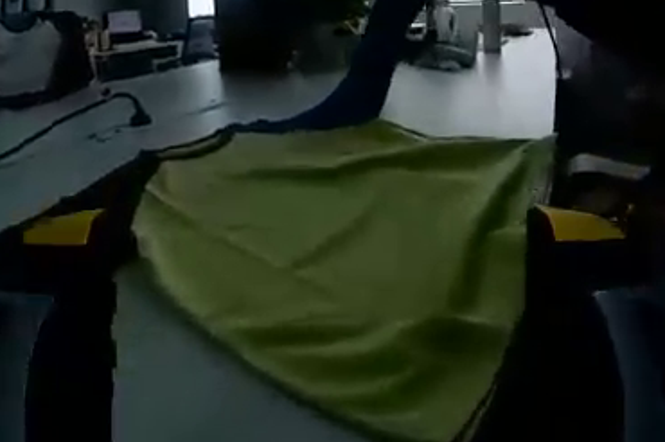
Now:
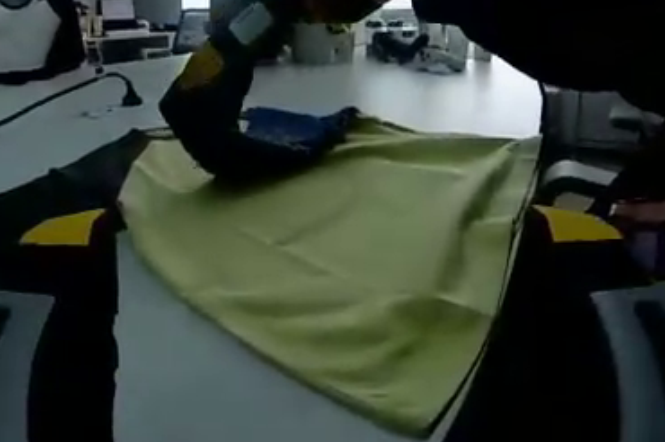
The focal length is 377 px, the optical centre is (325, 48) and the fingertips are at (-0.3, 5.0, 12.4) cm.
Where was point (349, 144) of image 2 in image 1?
[362, 154]
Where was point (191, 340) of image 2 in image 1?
[208, 373]
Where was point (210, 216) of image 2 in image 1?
[224, 241]
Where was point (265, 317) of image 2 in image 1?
[281, 346]
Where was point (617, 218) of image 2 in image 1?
[636, 221]
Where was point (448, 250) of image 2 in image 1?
[464, 265]
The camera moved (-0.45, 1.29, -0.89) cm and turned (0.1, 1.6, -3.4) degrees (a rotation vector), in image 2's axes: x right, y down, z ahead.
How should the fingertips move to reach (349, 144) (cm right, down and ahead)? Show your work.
Match in image 1: (362, 154)
Lens distortion: too large to triangulate
Depth ≈ 38.3 cm
Right of the camera ≈ 2.5 cm
Down from the camera ≈ 10.0 cm
From the fingertips = (right, down, depth) − fingertips = (2.5, 10.0, 38.3) − (-0.3, 5.0, 12.4) = (2.8, 5.0, 25.9) cm
Between the fingers? no
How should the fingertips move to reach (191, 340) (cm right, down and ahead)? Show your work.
Match in image 1: (208, 373)
Lens distortion: too large to triangulate
Depth ≈ 13.2 cm
Right of the camera ≈ -6.4 cm
Down from the camera ≈ 14.1 cm
From the fingertips = (right, down, depth) − fingertips = (-6.4, 14.1, 13.2) − (-0.3, 5.0, 12.4) = (-6.1, 9.1, 0.8) cm
Between the fingers? no
